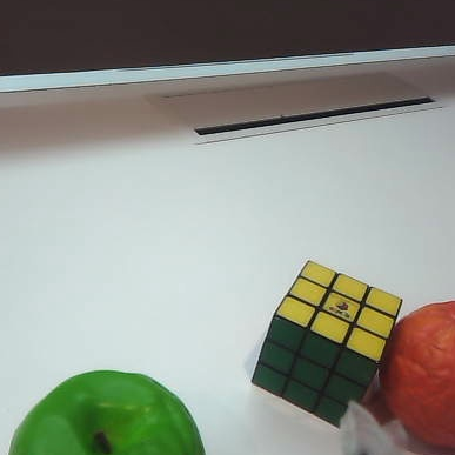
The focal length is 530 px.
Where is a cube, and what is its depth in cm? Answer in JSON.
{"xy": [332, 326], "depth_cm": 27.5}
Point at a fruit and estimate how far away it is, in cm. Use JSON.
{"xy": [454, 373], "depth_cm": 25.7}
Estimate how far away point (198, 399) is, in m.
0.298
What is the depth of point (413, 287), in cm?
40.3
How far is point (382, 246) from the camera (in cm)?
43.9
